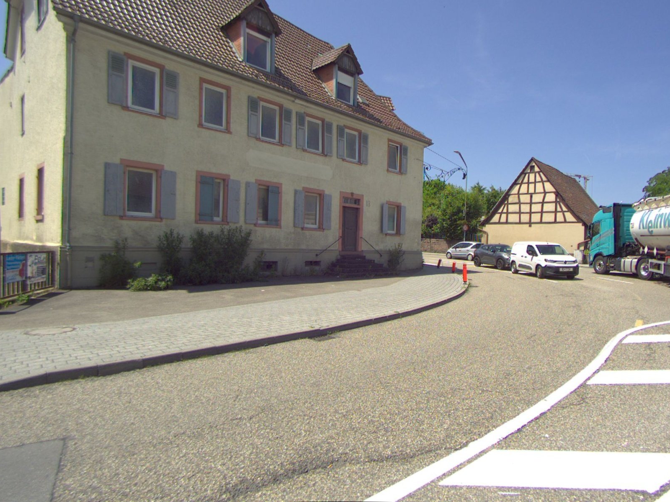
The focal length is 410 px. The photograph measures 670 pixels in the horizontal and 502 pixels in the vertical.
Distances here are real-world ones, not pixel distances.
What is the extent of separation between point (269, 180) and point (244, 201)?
1.44 m

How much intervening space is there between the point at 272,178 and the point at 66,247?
24.5ft

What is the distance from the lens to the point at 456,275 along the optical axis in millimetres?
18418

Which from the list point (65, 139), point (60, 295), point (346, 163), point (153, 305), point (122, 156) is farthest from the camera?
point (346, 163)

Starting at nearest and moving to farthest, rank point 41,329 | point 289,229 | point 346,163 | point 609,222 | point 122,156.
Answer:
point 41,329 < point 122,156 < point 289,229 < point 346,163 < point 609,222

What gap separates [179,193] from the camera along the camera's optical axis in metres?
13.8

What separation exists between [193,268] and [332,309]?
19.8 feet

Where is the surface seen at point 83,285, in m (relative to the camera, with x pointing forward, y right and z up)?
(11.79, -7.10, -0.94)

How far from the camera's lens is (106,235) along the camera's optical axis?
40.6 ft

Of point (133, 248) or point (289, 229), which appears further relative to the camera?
point (289, 229)

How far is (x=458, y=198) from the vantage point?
135 ft

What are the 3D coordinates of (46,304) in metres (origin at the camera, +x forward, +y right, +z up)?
(8.96, -6.18, -1.11)

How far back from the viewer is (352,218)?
19.9m

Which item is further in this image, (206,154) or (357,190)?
(357,190)

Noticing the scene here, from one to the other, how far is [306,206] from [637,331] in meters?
12.9

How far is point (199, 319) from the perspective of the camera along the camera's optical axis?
7624 millimetres

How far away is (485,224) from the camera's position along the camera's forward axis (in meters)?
38.9

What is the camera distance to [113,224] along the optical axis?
12460 mm

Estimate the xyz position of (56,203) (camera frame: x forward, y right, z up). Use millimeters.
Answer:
(11637, -7737, 1258)

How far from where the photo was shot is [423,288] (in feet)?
43.5

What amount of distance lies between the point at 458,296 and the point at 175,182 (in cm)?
972

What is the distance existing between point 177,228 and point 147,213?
1023 mm

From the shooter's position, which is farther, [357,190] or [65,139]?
[357,190]
